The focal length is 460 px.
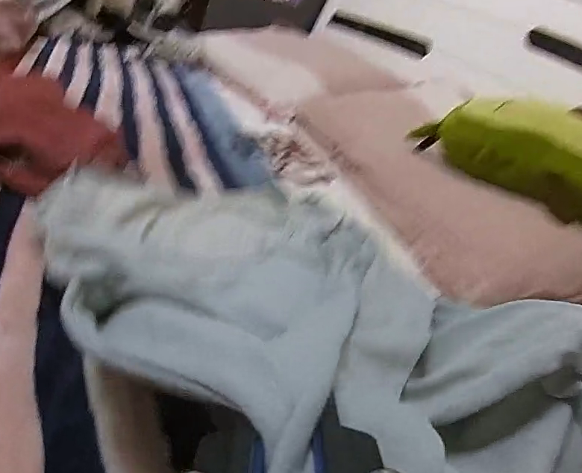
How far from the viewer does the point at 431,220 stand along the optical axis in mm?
568

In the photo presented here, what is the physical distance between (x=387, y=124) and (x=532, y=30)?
1.556 feet

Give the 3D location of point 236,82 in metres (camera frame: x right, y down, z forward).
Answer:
(-0.138, -0.402, 1.138)

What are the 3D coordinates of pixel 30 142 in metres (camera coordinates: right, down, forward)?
(-0.271, -0.103, 0.418)

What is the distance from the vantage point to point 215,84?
112.3 cm

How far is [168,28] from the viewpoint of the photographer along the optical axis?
5.969ft

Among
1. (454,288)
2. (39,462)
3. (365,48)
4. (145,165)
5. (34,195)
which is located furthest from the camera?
(365,48)

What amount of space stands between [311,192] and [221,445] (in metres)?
0.583

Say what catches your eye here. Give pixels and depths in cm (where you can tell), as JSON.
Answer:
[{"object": "white headboard", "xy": [549, 46], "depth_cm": 83.7}, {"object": "green plush toy", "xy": [543, 160], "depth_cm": 57.9}, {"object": "light blue garment", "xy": [213, 309]}, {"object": "pink pillow", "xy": [438, 204], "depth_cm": 58.7}]

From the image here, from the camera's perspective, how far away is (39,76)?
1.716 feet

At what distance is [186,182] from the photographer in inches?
22.72

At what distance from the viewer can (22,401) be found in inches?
8.73

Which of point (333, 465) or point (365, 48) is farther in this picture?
point (365, 48)

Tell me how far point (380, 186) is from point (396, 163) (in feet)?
0.175

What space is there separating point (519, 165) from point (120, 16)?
73.06 inches

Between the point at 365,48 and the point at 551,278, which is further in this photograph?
the point at 365,48

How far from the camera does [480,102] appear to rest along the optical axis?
686 millimetres

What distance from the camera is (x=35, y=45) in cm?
106.0
